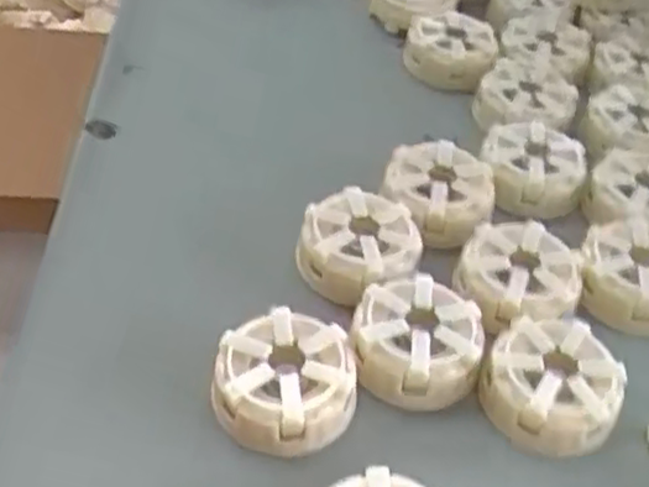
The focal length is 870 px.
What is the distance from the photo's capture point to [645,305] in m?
0.414

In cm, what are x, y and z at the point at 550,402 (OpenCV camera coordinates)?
(9.7, 6.8, 36.7)

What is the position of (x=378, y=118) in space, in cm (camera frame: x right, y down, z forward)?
(3.8, -8.7, 59.9)

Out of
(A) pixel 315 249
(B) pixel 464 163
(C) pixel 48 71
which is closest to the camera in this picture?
(A) pixel 315 249

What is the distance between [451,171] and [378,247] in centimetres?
6.7

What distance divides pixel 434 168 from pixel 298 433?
0.171 metres

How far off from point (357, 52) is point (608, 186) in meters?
0.178

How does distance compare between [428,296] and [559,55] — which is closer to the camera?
[428,296]

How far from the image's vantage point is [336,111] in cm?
60.0

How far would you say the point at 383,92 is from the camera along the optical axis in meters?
0.568

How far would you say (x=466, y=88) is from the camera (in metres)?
0.562

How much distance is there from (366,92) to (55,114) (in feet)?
1.630

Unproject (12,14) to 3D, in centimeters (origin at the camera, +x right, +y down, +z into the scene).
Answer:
(-43.3, -31.9, 121.9)

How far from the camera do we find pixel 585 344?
395 millimetres

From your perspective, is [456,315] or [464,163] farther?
[464,163]

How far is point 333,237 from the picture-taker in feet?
1.394

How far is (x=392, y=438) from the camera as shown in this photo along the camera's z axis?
38.2cm

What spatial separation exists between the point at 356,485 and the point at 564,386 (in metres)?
0.103

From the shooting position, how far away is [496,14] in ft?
1.956

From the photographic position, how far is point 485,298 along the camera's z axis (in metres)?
0.419

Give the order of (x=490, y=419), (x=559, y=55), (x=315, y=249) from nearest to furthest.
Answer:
(x=490, y=419) < (x=315, y=249) < (x=559, y=55)

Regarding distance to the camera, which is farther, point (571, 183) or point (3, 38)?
point (3, 38)

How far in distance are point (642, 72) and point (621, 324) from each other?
0.193 metres
